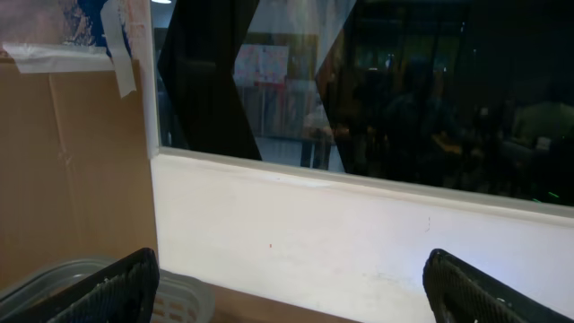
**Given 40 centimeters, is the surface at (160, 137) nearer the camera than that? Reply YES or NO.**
NO

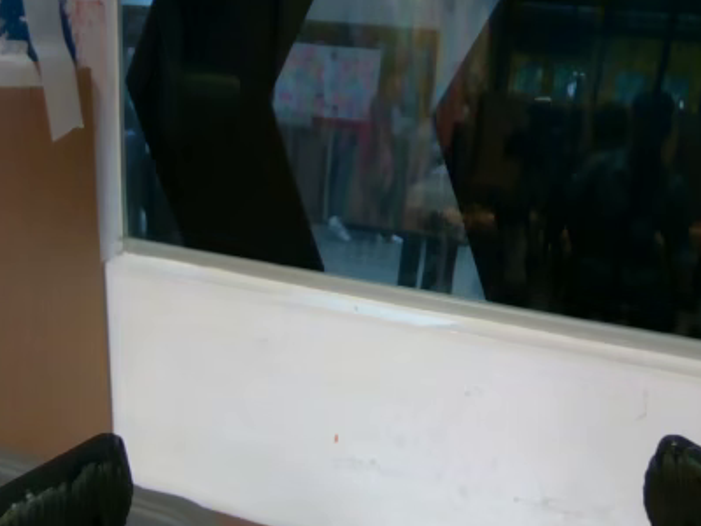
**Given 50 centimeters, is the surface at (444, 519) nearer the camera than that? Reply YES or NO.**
NO

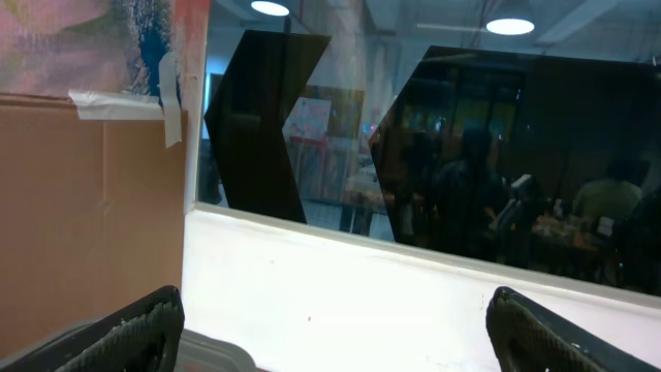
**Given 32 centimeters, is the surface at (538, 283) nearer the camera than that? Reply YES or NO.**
NO

